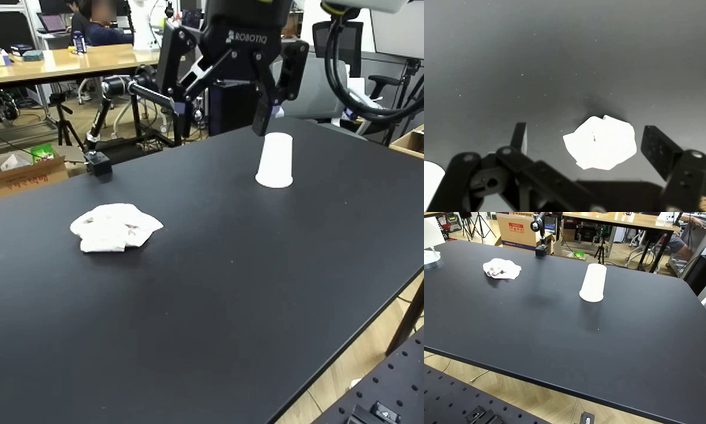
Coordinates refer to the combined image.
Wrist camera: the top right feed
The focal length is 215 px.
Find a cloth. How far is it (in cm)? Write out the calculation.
Pixel: (602, 144)
Edges: (574, 158), (630, 124)
Span in pixels = sqrt((630 - 574)^2 + (158 - 124)^2) = 66 px
Real span ≈ 14.6 cm
Depth = focal length * real span / span in pixels = 215 * 14.6 / 66 = 47.6 cm
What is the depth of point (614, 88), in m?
0.432
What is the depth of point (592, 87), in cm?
42.4
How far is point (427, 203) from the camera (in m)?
0.412
